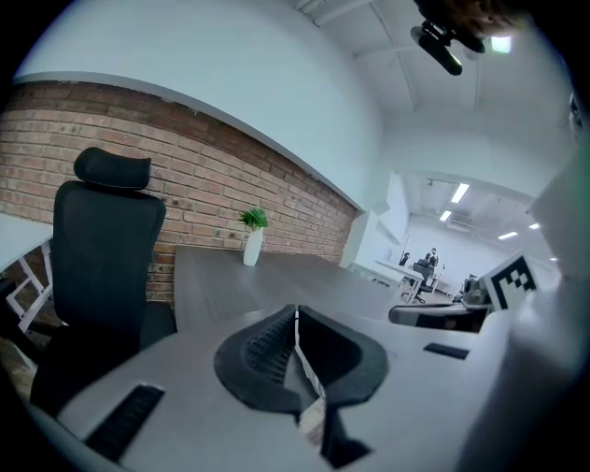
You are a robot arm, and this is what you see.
pixel (325, 178) further than 270cm from cam
(yes/no)
No

what is distance of pixel (353, 192) to the camera
Answer in a sentence.
The distance from the camera to pixel (353, 192) is 141.4cm.

What is the Euclidean distance between pixel (353, 192) and pixel (325, 178)? Answer in a sentence.
The distance separating pixel (353, 192) and pixel (325, 178) is roughly 49.6cm.

i need the depth for pixel (250, 336)
Answer in a sentence.
Looking through the camera, pixel (250, 336) is about 6.1cm away.

What's the camera's distance to pixel (294, 216)? Answer in a sentence.
Pixel (294, 216) has a depth from the camera of 113.6cm.

